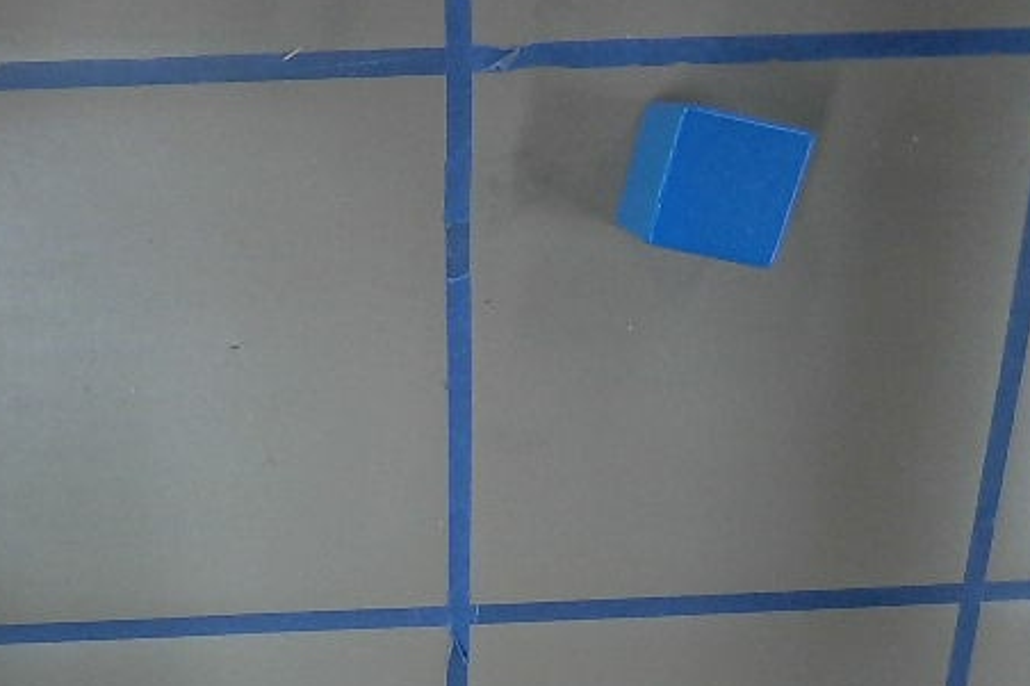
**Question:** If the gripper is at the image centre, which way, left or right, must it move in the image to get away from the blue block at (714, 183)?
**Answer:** left

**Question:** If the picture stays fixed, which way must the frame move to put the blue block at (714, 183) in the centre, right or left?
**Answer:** right

